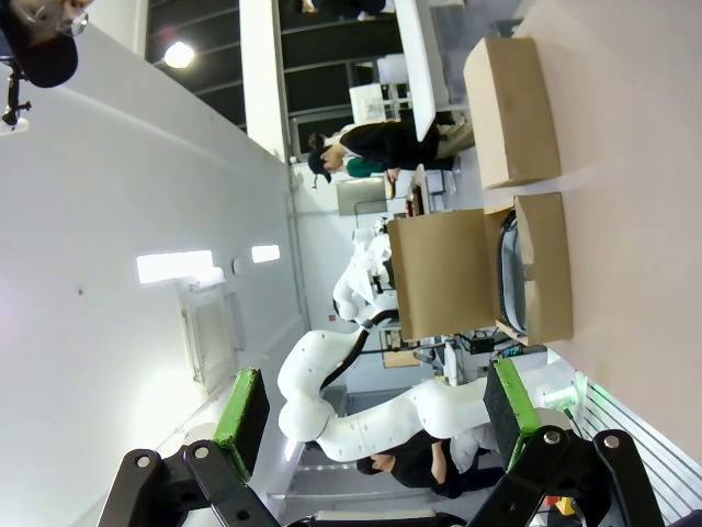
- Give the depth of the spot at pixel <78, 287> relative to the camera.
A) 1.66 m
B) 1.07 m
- A)
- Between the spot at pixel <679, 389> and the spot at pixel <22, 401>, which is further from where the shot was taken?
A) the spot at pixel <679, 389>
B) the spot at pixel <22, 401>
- B)
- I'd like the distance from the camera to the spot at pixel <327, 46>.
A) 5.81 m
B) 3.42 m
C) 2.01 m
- A)
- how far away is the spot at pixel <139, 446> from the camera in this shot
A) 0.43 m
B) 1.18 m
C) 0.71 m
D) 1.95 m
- D)
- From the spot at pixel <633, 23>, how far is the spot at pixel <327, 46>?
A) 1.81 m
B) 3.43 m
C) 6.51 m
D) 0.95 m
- C)
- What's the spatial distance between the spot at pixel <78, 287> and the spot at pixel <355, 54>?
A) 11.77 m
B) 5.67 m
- B)
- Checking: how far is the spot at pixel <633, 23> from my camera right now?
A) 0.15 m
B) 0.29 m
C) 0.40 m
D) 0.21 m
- B)
